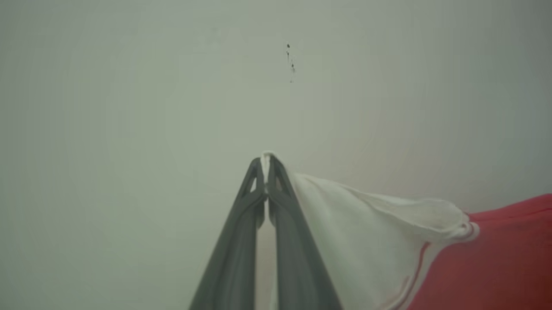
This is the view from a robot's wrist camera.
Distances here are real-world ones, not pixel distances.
From the point at column 97, row 299 to the point at column 125, row 230 it is 3.3 inches.
The point at column 97, row 299 has a depth from the camera of 9.4 inches.
Looking through the camera, the point at column 125, row 230 is about 10.8 inches away.
From where the picture was taken, the point at column 71, row 285 is about 9.2 inches away.
Seen from the camera, the point at column 113, row 277 lies at a depth of 9.8 inches.
The point at column 71, row 293 and the point at column 113, row 277 sit about 2.0 inches from each other.
